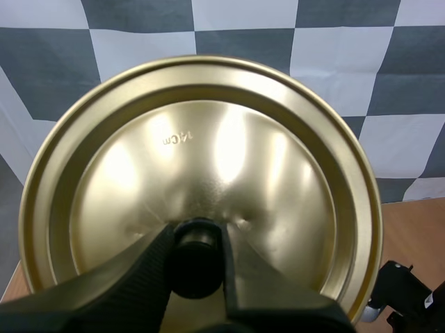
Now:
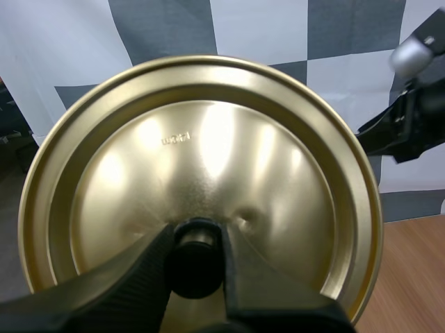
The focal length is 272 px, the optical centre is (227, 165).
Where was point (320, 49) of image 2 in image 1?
[310, 17]
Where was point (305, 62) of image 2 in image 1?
[292, 29]
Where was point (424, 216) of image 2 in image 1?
[388, 202]
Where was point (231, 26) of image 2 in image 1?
out of view
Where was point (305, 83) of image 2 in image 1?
[290, 55]
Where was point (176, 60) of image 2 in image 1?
moved
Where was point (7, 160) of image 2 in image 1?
out of view
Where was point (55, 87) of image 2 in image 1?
out of view
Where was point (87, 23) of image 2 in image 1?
out of view
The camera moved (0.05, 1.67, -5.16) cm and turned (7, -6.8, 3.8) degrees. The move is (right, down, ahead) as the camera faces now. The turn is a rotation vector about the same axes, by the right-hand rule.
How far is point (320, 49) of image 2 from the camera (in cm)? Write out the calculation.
Match in image 1: (310, 17)
Lens distortion: small
Without the rotation = (310, 17) rotated by (-7, 6.8, -3.8) degrees = (332, 47)
Disparity in x = 332 − 320 = 12 px
Pixels from centre = 332 − 227 = 105 px
Depth = (focal length × move right − pixels from centre × move ahead) ÷ disparity = (272 × 0.05 − 105 × (-5.16)) ÷ 12 = (13.6 − (-541.8)) ÷ 12 = 555.4 ÷ 12 = 46.3 cm
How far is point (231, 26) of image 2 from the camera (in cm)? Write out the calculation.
Match in image 1: out of view, so can't triangulate
Estimated depth ≈ 44.7 cm
